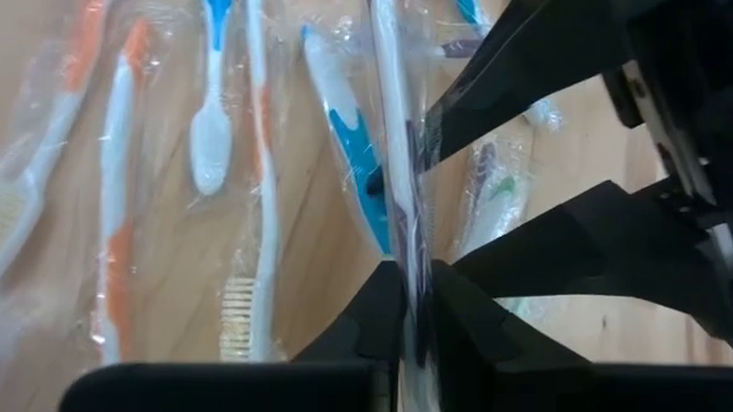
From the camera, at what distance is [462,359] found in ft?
0.224

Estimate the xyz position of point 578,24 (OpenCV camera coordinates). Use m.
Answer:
(0.047, -0.040, 0.087)

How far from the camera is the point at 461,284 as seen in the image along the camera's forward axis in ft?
0.289

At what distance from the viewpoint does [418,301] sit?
9.6cm

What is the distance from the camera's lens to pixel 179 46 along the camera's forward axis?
160 millimetres

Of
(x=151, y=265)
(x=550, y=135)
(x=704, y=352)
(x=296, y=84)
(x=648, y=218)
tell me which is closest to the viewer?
(x=648, y=218)

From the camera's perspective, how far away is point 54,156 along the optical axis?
0.132m

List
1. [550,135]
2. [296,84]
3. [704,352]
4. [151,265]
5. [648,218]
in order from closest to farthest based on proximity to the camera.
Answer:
[648,218]
[151,265]
[296,84]
[550,135]
[704,352]

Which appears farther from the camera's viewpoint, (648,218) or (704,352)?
(704,352)

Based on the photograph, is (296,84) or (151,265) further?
(296,84)

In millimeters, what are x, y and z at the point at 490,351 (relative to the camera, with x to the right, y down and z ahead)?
(19, 22, 60)

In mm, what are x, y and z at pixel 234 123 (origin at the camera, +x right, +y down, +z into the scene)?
(-53, -33, 163)

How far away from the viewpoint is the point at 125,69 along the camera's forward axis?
14.9 cm

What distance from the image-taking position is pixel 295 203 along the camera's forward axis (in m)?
0.166

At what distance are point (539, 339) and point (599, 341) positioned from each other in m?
0.211

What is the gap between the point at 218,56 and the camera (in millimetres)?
166

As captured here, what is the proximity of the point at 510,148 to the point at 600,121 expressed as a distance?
106 millimetres

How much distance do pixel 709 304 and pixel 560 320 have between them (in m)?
0.125

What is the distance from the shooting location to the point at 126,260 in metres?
0.135

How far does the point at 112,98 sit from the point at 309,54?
0.082 meters

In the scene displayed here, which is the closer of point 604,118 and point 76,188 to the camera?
point 76,188

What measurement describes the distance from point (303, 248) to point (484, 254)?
7.2 centimetres
